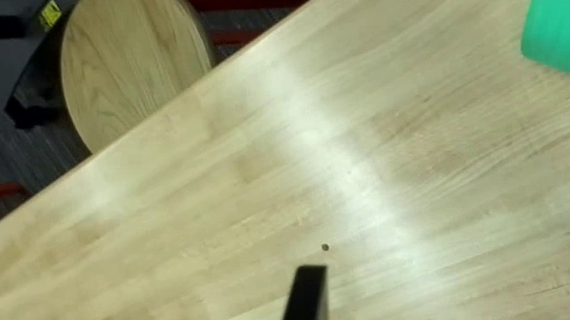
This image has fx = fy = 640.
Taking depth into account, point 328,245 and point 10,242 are 428 mm apart.
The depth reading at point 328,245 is 545 mm.
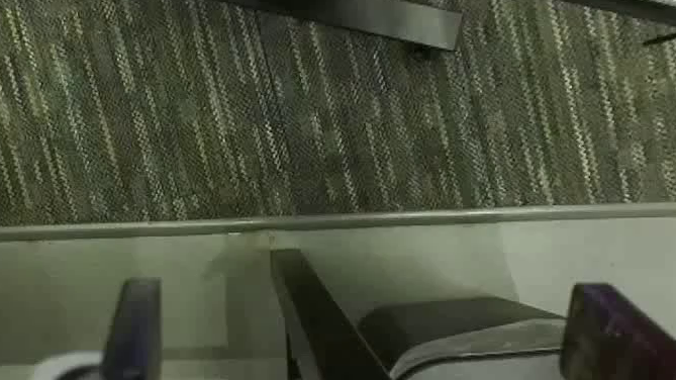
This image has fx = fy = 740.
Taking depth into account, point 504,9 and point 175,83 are 568 mm apart.
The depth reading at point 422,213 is 1322 mm.
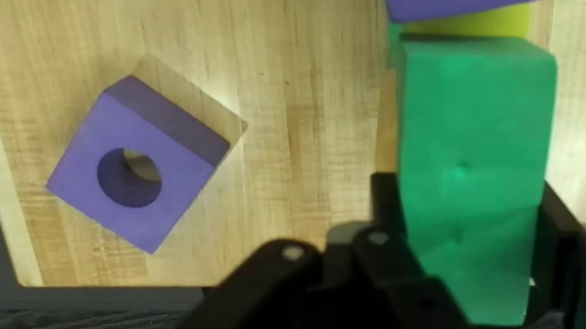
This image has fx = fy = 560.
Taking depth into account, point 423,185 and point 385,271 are 41 mm apart.
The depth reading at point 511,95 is 135 mm.
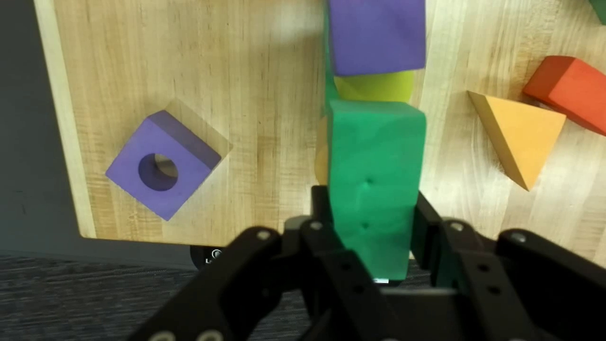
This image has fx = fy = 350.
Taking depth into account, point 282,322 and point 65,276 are 1075 mm apart.
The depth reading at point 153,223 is 392 mm.
